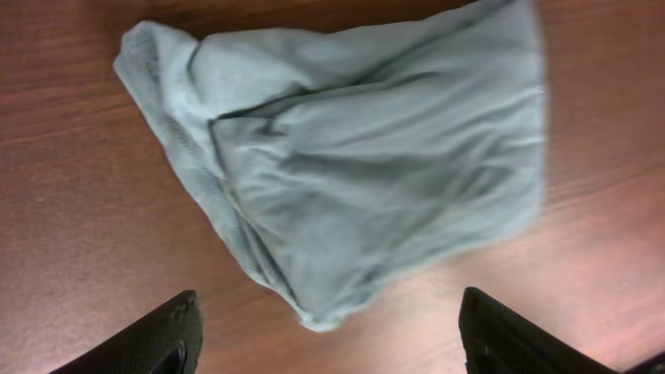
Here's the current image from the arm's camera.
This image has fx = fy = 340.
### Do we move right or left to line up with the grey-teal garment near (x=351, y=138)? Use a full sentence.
To grasp the grey-teal garment near (x=351, y=138), the jaws have to slide right.

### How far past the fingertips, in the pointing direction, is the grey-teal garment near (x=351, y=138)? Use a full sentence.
Measured along the approach axis, the fingertips are short of the grey-teal garment near (x=351, y=138) by 107 millimeters.

